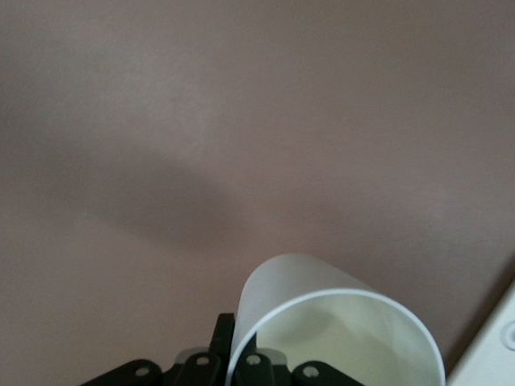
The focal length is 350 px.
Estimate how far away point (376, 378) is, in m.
0.161
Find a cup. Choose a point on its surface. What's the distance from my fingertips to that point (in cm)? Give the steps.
Where the fingertips would meet: at (236, 346), depth ≈ 16.4 cm
Cup: at (307, 310), depth ≈ 21.0 cm
Forward = object depth - fingertip depth = 21.0 - 16.4 = 4.6 cm
Right of the fingertips ≈ 4.0 cm
Down from the fingertips ≈ -0.5 cm
Straight-line distance = sqrt(forward^2 + right^2 + down^2) = sqrt(4.6^2 + 4.0^2 + (-0.5)^2) = 6.1 cm
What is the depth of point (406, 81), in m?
0.286
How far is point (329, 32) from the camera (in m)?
0.281
